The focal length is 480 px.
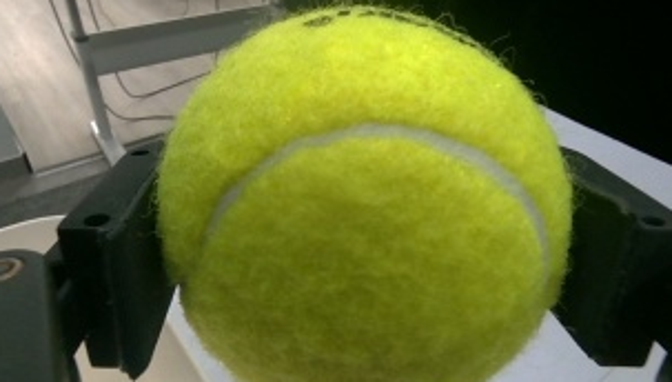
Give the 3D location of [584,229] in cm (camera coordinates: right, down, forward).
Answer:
(4.6, 0.7, 9.1)

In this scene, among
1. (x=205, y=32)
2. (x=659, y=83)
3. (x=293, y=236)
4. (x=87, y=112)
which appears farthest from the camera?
(x=87, y=112)

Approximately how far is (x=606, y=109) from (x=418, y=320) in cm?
138.7

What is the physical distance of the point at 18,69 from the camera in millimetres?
2359

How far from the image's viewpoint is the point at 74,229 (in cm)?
7.4

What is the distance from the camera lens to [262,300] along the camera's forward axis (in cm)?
7.3

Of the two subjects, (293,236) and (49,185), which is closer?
(293,236)

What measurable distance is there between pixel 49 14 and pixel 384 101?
12.186 feet

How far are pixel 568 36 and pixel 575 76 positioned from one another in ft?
0.347

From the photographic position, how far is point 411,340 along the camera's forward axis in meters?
0.071

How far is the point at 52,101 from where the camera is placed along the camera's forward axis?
2103 millimetres

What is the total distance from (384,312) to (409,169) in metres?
0.021

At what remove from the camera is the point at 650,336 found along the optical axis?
3.29 inches

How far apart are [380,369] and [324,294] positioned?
15mm

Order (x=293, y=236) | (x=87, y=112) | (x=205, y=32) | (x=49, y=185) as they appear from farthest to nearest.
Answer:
(x=87, y=112) > (x=205, y=32) > (x=49, y=185) > (x=293, y=236)

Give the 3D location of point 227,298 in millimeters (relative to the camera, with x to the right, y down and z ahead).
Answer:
(-17, 17, 75)

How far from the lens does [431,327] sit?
7.0 cm

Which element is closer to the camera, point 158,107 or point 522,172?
point 522,172

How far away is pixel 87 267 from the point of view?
0.248ft

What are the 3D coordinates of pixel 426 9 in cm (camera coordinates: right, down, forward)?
(31.0, -62.0, 169.4)

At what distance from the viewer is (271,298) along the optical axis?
72mm

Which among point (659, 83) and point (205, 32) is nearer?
point (659, 83)
